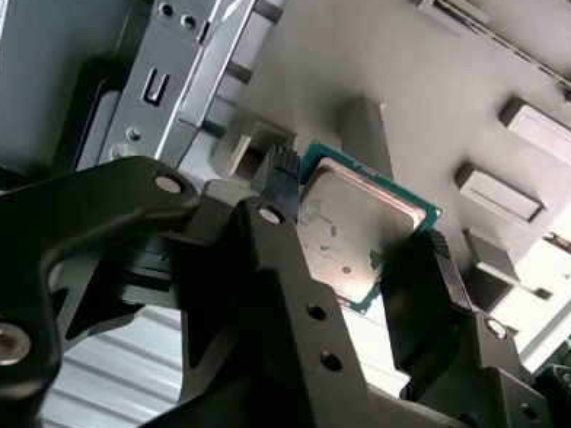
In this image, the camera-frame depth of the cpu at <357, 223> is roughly 14.4 cm.
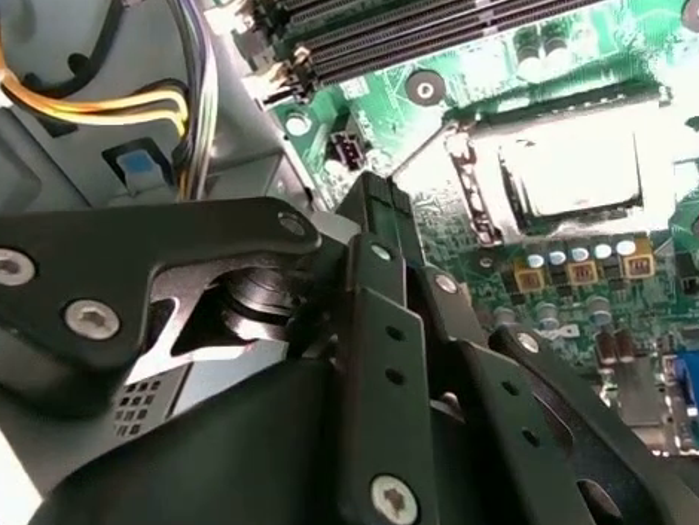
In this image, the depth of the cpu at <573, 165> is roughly 18.0 cm.
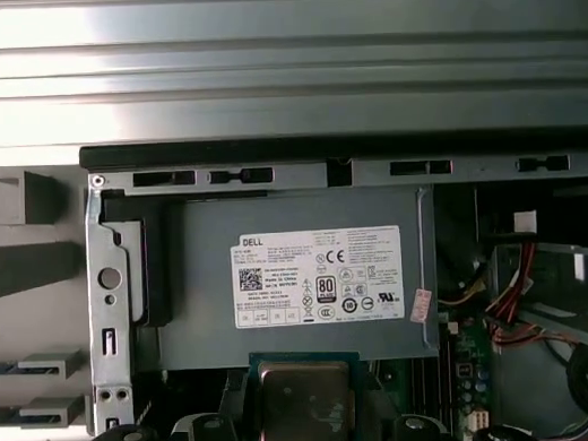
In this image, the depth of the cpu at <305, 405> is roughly 14.8 cm.
